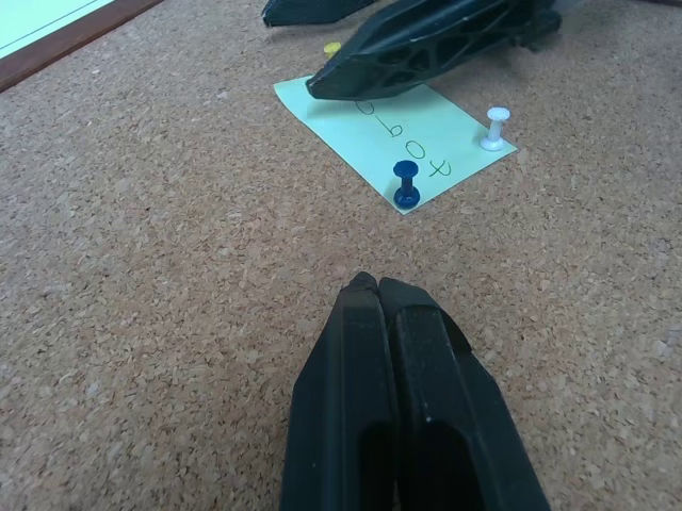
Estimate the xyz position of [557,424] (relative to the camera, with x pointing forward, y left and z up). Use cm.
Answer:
(8.9, -4.7, -3.6)

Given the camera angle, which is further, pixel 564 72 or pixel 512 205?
pixel 564 72

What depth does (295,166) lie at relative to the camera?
13.7 cm

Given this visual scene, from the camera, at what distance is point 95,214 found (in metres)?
0.13

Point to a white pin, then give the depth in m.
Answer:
[497,128], 0.136 m

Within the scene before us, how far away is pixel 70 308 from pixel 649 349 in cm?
14.4

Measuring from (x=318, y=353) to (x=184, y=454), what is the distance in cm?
3.8

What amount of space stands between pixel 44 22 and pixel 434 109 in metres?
0.22

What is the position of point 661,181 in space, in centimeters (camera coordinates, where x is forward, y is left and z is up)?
(13.2, -10.3, 2.5)

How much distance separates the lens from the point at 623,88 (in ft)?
0.53

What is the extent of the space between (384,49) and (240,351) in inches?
4.02

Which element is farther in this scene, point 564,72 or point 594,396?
point 564,72

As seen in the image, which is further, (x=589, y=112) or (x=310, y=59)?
(x=310, y=59)

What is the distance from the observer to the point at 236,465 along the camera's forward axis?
0.281 feet

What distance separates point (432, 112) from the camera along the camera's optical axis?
0.504ft

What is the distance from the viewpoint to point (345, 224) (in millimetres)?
123

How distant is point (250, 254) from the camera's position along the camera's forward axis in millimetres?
117

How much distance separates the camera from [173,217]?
0.12 metres

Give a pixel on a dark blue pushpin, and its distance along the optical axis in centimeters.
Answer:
(405, 184), 12.1 centimeters
